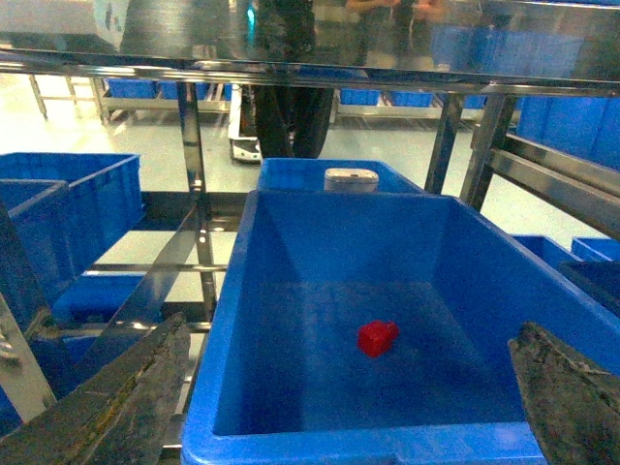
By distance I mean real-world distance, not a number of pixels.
(1) How far is it from the point at (165,251) over to the point at (180,350)?
Solution: 28 inches.
(2) Can you see whether the point at (603,114) or the point at (133,191) is farther from the camera?
Solution: The point at (133,191).
(3) how far apart the point at (48,166) and the point at (603,114)
Solution: 52 inches.
(4) How much is the distance from the point at (575,170) to the point at (133,191)?
Solution: 39 inches.
(5) Distance of the point at (108,382) from the lens?
Solution: 3 inches.
(6) Can you tell how far the point at (165,251) is from the camera?
Solution: 29 inches.
(7) what is distance of the point at (180,350) to the camera
Solution: 4 inches.
